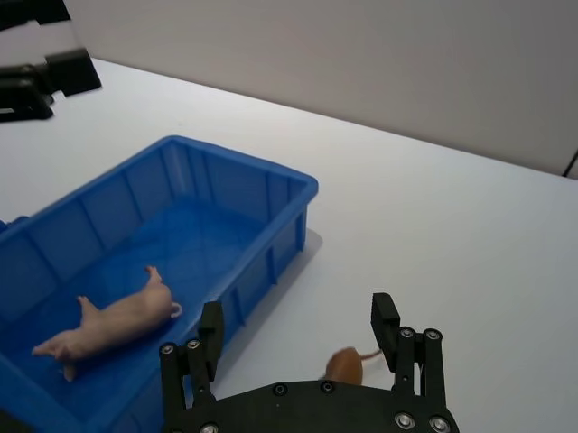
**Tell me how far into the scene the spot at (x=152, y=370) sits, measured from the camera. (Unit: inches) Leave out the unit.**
7.1

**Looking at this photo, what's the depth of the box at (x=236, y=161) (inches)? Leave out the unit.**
13.3

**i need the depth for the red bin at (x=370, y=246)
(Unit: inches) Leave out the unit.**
Not in view

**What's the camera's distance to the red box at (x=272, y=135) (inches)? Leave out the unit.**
Red box not found

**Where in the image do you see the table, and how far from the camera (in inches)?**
(x=433, y=225), 14.3 in

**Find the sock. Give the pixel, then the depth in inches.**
Sock not visible

